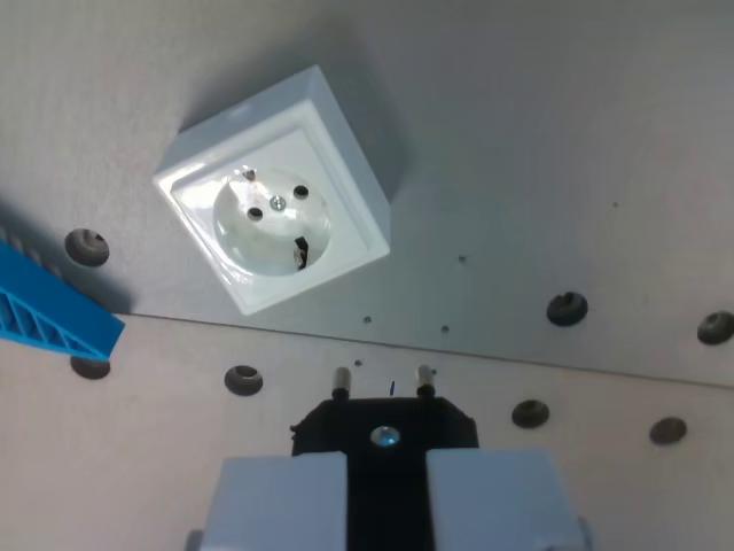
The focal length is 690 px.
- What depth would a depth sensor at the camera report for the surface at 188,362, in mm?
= 327
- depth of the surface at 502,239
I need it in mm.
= 298
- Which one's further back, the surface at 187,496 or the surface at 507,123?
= surface at 187,496
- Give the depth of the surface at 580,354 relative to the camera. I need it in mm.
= 328
